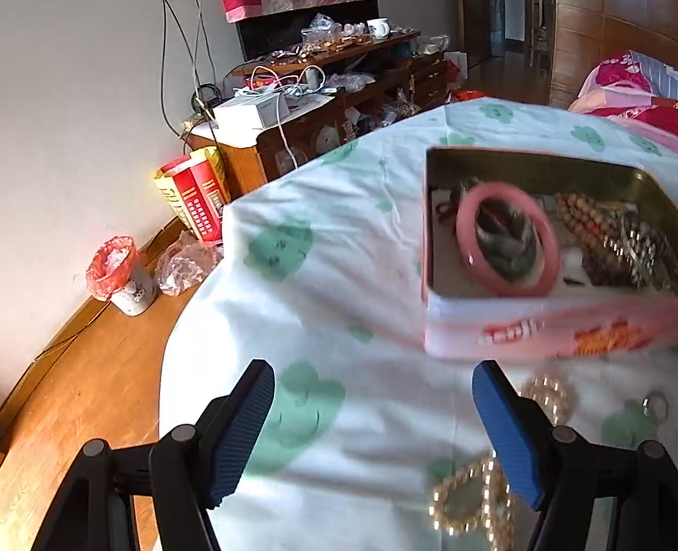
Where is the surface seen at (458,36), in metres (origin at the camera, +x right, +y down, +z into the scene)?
(1.002, -2.145, 2.316)

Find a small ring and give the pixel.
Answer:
[656,403]

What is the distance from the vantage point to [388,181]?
275 mm

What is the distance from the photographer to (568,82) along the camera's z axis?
2025 millimetres

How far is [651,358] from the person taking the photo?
12.8 centimetres

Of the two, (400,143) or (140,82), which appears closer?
(400,143)

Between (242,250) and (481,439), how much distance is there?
18.3 centimetres

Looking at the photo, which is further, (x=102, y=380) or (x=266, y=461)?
(x=102, y=380)

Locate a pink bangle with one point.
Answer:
(506, 238)

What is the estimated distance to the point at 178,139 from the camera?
45.91 inches

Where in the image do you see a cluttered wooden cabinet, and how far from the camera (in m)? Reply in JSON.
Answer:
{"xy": [314, 117], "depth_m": 1.091}

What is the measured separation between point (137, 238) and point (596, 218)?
1443 millimetres

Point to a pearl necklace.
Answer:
(484, 491)

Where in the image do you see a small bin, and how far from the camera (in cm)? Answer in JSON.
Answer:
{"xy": [121, 277], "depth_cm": 94.5}

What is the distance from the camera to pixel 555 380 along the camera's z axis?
13.9 cm

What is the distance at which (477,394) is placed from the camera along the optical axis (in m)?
0.104

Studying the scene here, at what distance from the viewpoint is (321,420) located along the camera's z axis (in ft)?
0.463

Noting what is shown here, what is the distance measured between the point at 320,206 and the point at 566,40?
3.036m

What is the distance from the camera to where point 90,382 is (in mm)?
905

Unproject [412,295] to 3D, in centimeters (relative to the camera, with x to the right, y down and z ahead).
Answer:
(4.3, 1.2, 19.6)

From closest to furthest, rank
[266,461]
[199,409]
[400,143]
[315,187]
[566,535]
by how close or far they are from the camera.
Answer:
[566,535]
[266,461]
[199,409]
[315,187]
[400,143]

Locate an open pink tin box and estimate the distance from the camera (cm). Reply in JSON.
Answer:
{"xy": [578, 329], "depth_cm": 13.0}

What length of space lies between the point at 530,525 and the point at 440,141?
326mm
